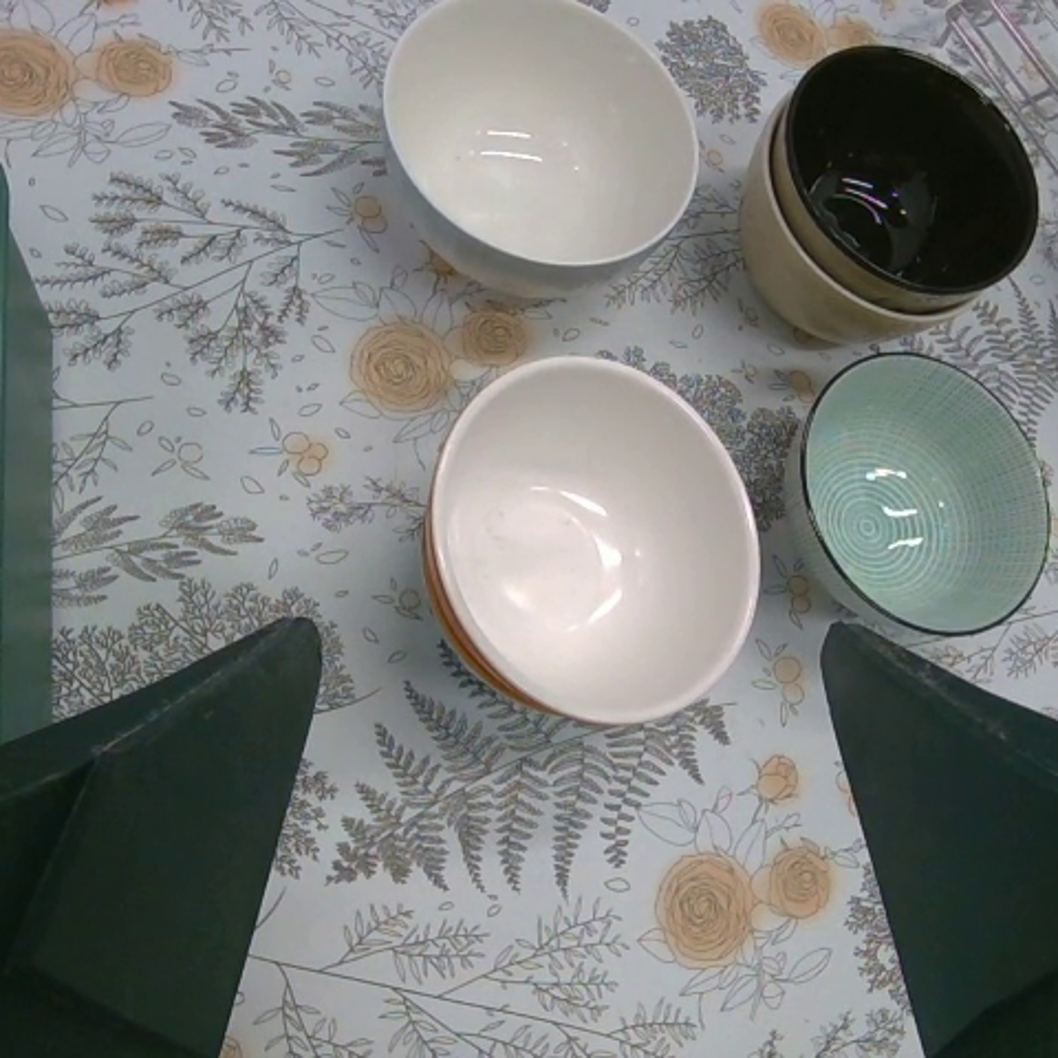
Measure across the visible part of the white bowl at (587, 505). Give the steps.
Actual size ≈ 11.4 cm
Edge pixels: (520, 368), (668, 712)
Size in the image = √((668 − 520)² + (712 − 368)²) = 374 px
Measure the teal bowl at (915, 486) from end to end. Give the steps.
Actual size ≈ 10.8 cm
Edge pixels: (918, 355), (918, 629)
Size in the image = 629 − 355 = 274 px
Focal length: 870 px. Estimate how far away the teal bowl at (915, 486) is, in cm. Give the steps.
Depth = focal length × actual size / size in the image = 870 × 10.8 / 274 = 34.3 cm
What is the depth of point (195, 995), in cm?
10.3
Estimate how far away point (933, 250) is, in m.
0.370
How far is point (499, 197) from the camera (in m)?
0.363
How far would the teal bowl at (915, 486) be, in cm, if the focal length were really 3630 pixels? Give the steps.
Depth = focal length × actual size / size in the image = 3630 × 10.8 / 274 = 143.1 cm
